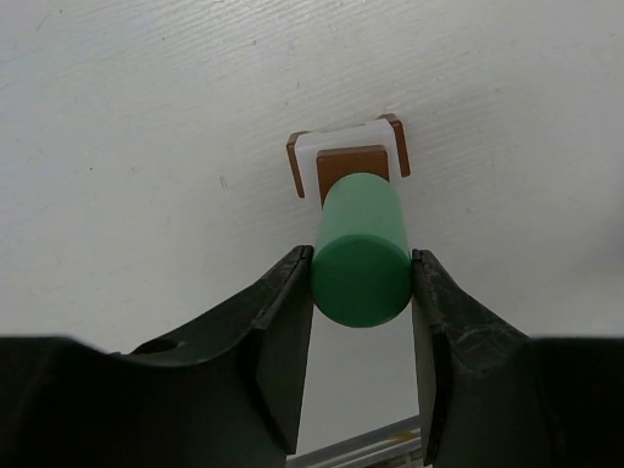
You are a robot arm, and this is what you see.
[request] In a NumPy image array indexed as img[row, col] with row 0 at the top, is the row index of the wood block tower smaller than that of the green cylinder near <358, 244>?
[reply] Yes
[request] If objects in the photo were listed from top to bottom, which of the wood block tower or the green cylinder near <358, 244> would come earlier?
[reply] The wood block tower
